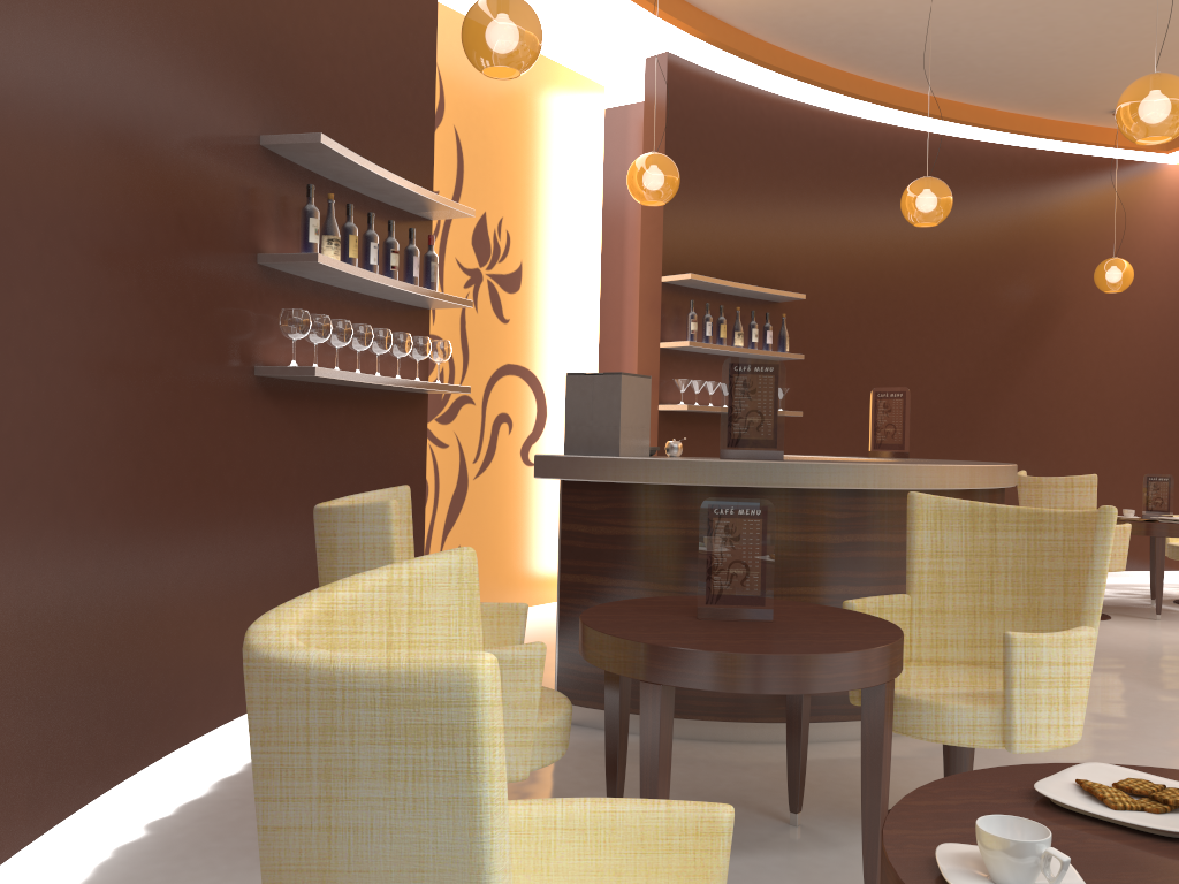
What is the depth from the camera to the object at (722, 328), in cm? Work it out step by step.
Edge pixels: (722, 305), (722, 345)
Physical size across the view ≈ 28.1 cm
Apparent size = 345 - 305 = 40 px
Focal length ≈ 1020 px
Distance from the camera = focal length * physical size / apparent size = 1020 * 28.1 / 40 = 716.5 cm
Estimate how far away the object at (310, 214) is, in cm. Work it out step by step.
Edge pixels: (310, 183), (310, 253)
Physical size across the view ≈ 27.1 cm
Apparent size = 253 - 183 = 70 px
Distance from the camera = focal length * physical size / apparent size = 1020 * 27.1 / 70 = 394.9 cm
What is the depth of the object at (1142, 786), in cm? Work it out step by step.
Edge pixels: (1116, 781), (1163, 790)
Physical size across the view ≈ 6.8 cm
Apparent size = sqrt((1163 - 1116)^2 + (790 - 781)^2) = 48 px
Distance from the camera = focal length * physical size / apparent size = 1020 * 6.8 / 48 = 144.5 cm
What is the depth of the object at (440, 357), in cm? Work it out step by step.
Edge pixels: (438, 337), (439, 383)
Physical size across the view ≈ 22.8 cm
Apparent size = sqrt((439 - 438)^2 + (383 - 337)^2) = 46 px
Distance from the camera = focal length * physical size / apparent size = 1020 * 22.8 / 46 = 505.6 cm
